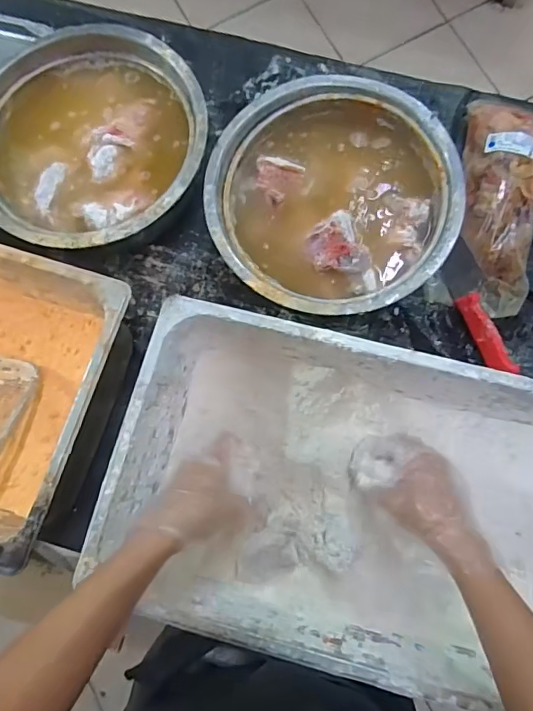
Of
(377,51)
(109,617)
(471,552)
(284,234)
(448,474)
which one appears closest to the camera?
(109,617)

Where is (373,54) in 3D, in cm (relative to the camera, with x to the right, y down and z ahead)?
(39.7, -110.4, 177.2)

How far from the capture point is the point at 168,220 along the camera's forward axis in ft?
2.318

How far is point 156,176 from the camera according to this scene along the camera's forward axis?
66.1 cm

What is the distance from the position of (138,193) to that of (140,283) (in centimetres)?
12.5

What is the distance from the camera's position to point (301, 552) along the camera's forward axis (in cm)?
57.0

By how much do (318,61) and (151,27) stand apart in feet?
0.898

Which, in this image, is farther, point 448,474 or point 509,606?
point 448,474

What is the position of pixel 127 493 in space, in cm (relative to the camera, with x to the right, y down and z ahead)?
(-15.2, 15.3, 54.1)

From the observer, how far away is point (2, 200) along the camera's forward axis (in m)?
0.639

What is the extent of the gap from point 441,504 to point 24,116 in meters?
0.726

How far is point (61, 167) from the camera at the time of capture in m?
0.666

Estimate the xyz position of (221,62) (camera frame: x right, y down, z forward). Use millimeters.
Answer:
(-69, -458, 773)

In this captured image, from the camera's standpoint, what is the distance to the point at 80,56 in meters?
0.693

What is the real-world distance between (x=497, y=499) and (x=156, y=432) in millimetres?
450

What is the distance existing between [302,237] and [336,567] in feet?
1.324

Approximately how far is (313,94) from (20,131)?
1.305 feet

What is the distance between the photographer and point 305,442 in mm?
624

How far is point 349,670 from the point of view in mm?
444

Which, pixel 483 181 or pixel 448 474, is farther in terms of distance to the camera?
pixel 483 181

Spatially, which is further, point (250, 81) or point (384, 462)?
point (250, 81)

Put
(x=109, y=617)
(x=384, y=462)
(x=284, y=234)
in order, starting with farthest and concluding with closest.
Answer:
1. (x=284, y=234)
2. (x=384, y=462)
3. (x=109, y=617)

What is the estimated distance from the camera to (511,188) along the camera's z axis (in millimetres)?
629
